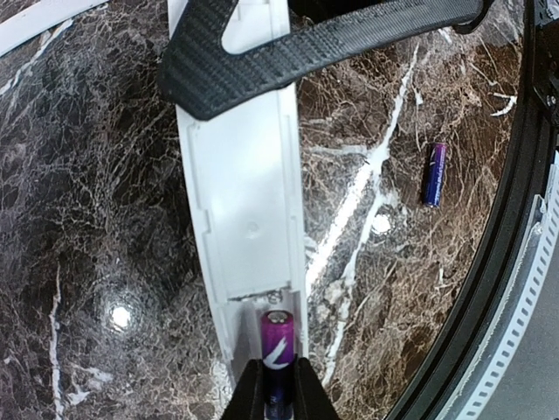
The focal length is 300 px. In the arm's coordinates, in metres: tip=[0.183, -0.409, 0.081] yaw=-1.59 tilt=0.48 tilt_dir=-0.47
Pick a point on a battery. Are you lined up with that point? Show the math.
Battery: pixel (438, 161)
Where the gripper would land: (279, 370)
Gap right in the picture ≈ 0.120 m
Gap up in the picture ≈ 0.084 m
Picture right, in the arm's axes = (cos(yaw), sin(yaw)) = (cos(-1.59), sin(-1.59)) = (-0.019, -1.000)
Picture up, in the arm's axes = (-sin(yaw), cos(yaw)) = (1.000, -0.019)
Move = gap right × picture right + gap up × picture up = 0.120 × (-0.019, -1.000) + 0.084 × (1.000, -0.019) = (0.082, -0.122) m
Target = tip + move = (0.183, -0.409) + (0.082, -0.122) = (0.265, -0.531) m
Length of the move = √(0.082² + (-0.122)²) = 0.147 m
Lined up (within 0.02 m)? 0.147 ≥ 0.02, so no
